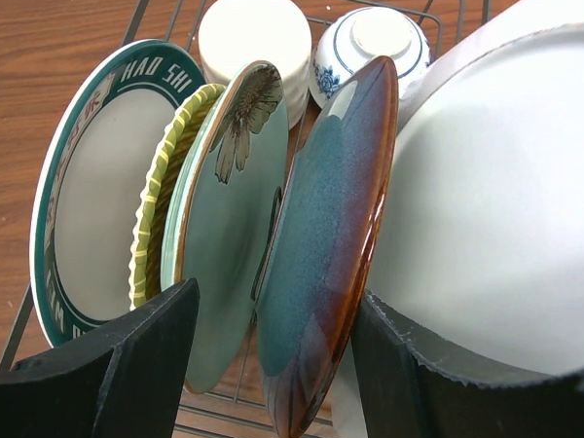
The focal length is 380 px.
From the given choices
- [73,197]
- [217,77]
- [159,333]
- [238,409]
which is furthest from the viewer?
[238,409]

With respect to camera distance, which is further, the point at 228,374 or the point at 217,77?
the point at 228,374

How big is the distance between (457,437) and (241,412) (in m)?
0.286

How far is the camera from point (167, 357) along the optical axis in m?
0.110

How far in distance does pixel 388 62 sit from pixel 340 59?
17.7 cm

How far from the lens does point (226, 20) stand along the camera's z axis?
0.903ft

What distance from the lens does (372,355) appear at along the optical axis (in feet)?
0.348

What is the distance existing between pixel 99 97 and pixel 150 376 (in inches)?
5.41

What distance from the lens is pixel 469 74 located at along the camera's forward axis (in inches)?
5.91

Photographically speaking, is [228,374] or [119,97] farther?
[228,374]

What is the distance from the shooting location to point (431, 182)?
157mm

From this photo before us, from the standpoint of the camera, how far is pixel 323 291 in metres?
0.127

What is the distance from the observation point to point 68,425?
0.061 meters

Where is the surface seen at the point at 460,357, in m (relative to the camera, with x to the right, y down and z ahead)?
(0.035, 0.029, 0.077)

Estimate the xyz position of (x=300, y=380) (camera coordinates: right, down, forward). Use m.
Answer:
(0.003, 0.056, 0.130)

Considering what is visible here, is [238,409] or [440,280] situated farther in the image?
[238,409]

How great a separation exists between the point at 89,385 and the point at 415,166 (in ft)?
0.465

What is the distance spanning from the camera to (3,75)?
0.386m

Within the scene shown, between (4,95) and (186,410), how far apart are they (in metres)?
0.354

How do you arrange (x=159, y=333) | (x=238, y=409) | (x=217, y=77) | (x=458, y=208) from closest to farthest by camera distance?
(x=159, y=333) → (x=458, y=208) → (x=217, y=77) → (x=238, y=409)

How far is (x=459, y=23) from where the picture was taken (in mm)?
409

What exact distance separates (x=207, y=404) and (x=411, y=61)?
0.329 m

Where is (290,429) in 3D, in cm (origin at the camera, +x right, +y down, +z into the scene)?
(-0.1, 7.7, 13.6)
